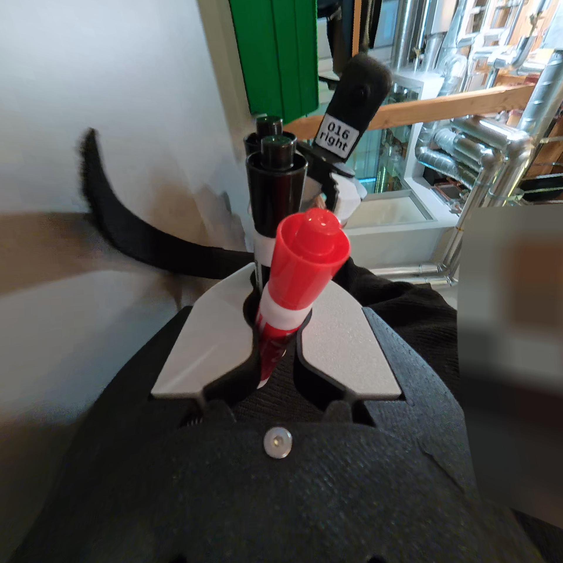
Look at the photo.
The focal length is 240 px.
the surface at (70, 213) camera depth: 0.08m.
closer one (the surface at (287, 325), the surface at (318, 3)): The surface at (287, 325).
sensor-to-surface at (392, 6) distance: 4.22m.
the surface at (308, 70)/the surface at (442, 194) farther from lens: The surface at (442, 194).
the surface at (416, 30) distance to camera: 3.87m.
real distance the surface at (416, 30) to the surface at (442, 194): 2.87m.
